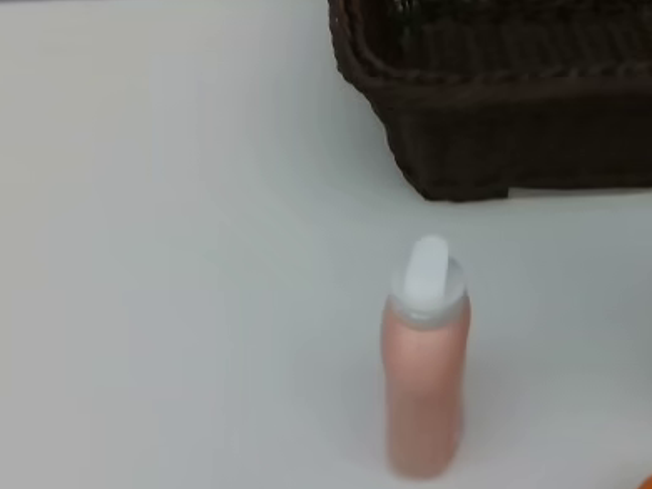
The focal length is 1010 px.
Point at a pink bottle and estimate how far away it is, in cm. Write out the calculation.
Position in the image: (427, 364)
Opposite edges: (381, 353), (466, 360)
Size in pixels = √((466 − 381)² + (360 − 353)²) = 85 px
True size ≈ 3.1 cm
Distance from the camera = focal length × true size ÷ size in pixels = 1010 × 3.1 ÷ 85 = 36.8 cm
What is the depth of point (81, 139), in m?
0.538
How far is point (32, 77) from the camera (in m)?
0.567
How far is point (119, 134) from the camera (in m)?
0.541
